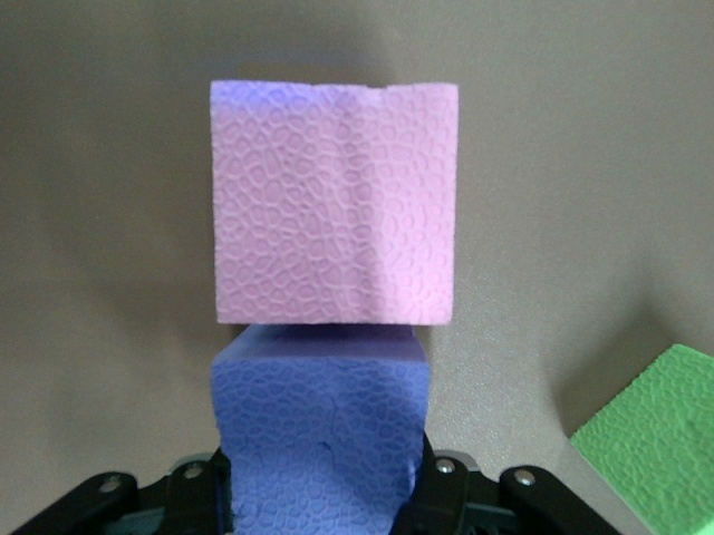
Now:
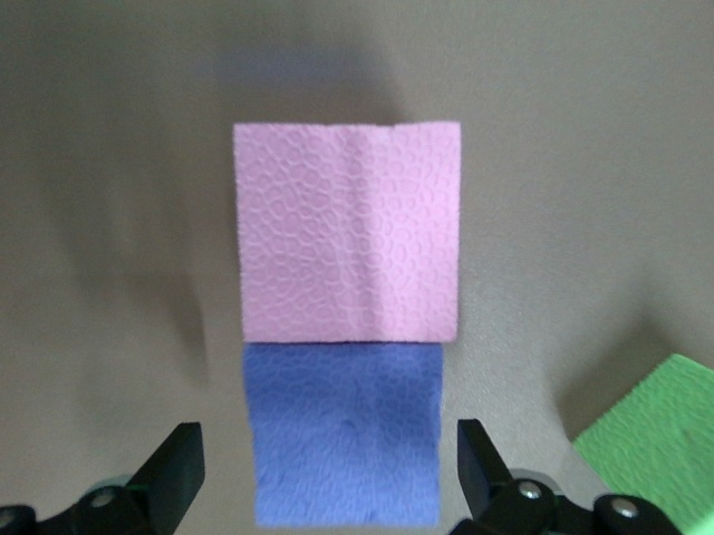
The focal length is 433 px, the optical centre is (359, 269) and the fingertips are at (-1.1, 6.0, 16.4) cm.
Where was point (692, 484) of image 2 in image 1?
[700, 477]
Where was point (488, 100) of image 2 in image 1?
[483, 78]
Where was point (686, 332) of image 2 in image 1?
[687, 321]
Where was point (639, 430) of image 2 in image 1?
[641, 423]
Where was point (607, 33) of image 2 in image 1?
[606, 8]
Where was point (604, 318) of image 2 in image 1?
[602, 306]
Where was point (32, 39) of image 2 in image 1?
out of view
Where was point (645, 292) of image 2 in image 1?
[645, 279]
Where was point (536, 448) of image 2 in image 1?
[531, 444]
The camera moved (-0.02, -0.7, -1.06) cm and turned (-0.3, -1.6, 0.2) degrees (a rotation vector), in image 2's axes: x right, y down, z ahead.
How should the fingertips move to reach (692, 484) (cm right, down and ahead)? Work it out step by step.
Match in image 1: (700, 477)
Lens distortion: small
Without the rotation = (700, 477) rotated by (0.3, 1.6, -0.2) degrees = (720, 478)
Parallax in x = 720 − 692 = 28 px
Pixels from centre = 720 − 359 = 361 px
Depth = (focal length × move right − pixels from centre × move ahead) / parallax = (433 × (-0.02) − 361 × (-1.06)) / 28 = (-8.66 − (-382.66)) / 28 = 374 / 28 = 13.4 cm
Right of the camera = (x − centre x) × depth / focal length = (692 − 359) × 13.4 / 433 = 10.3 cm
Down from the camera = (y − centre y) × depth / focal length = (484 − 269) × 13.4 / 433 = 6.7 cm
From the fingertips = (right, down, depth) − fingertips = (10.3, 6.7, 13.4) − (-1.1, 6.0, 16.4) = (11.4, 0.7, -3.0) cm
Between the fingers? no
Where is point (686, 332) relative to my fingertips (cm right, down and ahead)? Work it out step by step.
Match in image 1: (687, 321)
Lens distortion: small
Without the rotation = (687, 321) rotated by (0.3, 1.6, -0.2) degrees = (706, 319)
Parallax in x = 706 − 686 = 20 px
Pixels from centre = 706 − 359 = 347 px
Depth = (focal length × move right − pixels from centre × move ahead) / parallax = (433 × (-0.02) − 347 × (-1.06)) / 20 = (-8.66 − (-367.82)) / 20 = 359.16 / 20 = 18.0 cm
Right of the camera ≈ 13.8 cm
Down from the camera ≈ 2.7 cm
From the fingertips = (right, down, depth) − fingertips = (13.8, 2.7, 18.0) − (-1.1, 6.0, 16.4) = (14.9, -3.3, 1.6) cm
Between the fingers? no
